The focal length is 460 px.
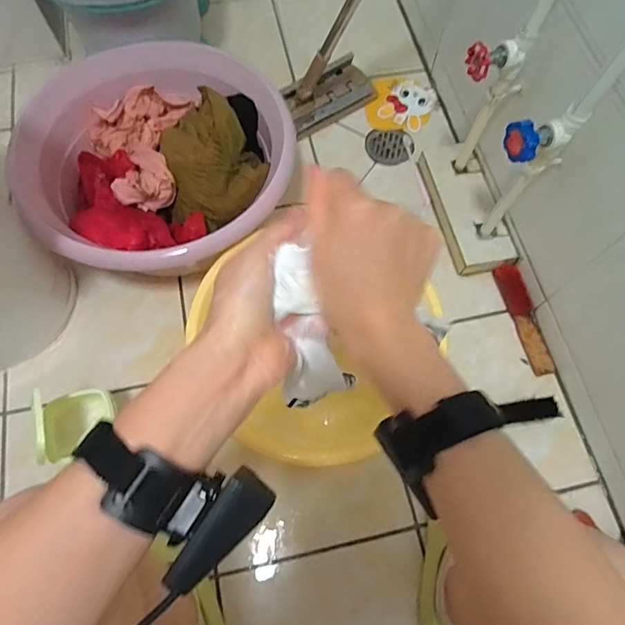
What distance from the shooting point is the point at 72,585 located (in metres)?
0.219

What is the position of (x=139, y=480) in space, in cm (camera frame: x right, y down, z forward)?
(-8.6, 8.4, 23.1)

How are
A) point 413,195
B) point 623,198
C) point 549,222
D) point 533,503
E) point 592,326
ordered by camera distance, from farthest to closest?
1. point 413,195
2. point 549,222
3. point 592,326
4. point 623,198
5. point 533,503

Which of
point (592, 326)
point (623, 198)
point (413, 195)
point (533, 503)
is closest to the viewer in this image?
point (533, 503)

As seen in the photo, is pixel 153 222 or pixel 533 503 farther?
pixel 153 222

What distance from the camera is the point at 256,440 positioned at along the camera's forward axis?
2.404 feet

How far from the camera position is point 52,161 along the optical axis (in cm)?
82.1

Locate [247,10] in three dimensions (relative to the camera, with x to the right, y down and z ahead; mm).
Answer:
(-168, -779, 1195)

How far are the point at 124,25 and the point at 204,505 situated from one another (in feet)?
3.181

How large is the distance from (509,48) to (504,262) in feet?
1.193

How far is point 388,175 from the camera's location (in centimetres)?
98.1

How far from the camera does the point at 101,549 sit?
22.5cm

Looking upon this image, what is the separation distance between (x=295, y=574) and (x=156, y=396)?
1.902 feet

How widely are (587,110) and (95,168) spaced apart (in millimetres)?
751

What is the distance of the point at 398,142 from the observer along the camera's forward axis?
101.8cm

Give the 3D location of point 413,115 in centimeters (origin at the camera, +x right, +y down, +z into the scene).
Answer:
(22.6, -44.2, 104.3)

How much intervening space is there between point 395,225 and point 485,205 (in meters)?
0.701

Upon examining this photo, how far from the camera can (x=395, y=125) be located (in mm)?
1033

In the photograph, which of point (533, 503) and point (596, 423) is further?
point (596, 423)

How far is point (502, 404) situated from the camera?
0.781m

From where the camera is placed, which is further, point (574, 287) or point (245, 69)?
point (245, 69)

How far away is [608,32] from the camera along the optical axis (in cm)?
57.2

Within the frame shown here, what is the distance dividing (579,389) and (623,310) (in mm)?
202
